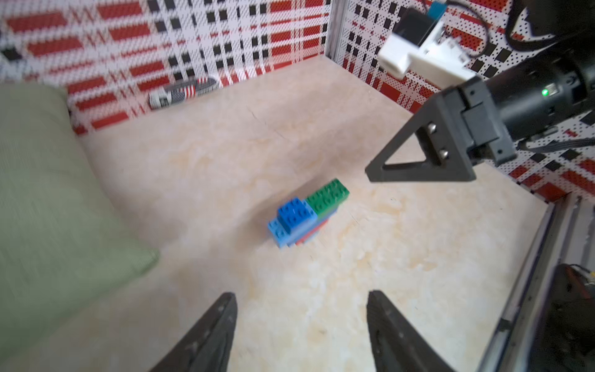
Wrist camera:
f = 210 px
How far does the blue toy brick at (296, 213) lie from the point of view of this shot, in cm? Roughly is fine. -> 26cm
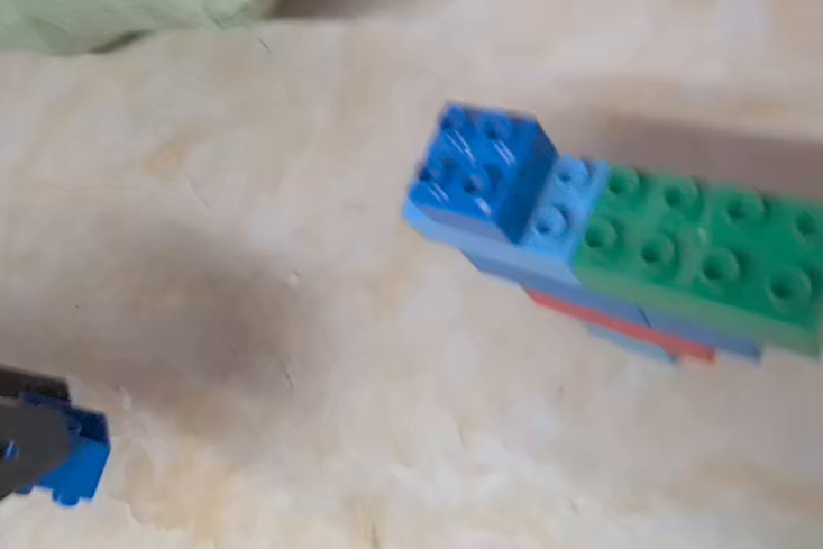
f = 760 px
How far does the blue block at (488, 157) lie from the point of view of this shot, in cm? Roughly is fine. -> 22cm
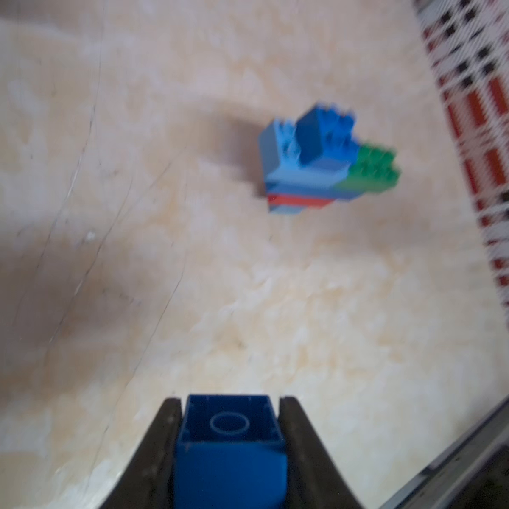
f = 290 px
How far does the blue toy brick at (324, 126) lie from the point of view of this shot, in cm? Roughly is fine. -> 18cm
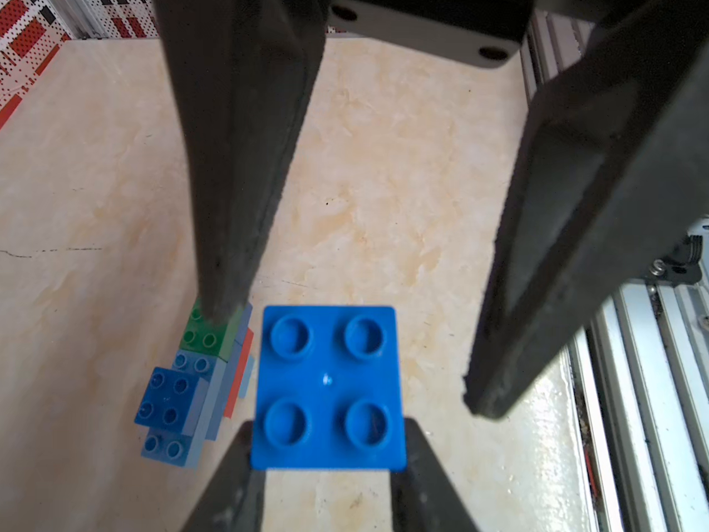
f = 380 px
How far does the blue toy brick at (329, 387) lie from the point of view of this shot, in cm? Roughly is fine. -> 8cm
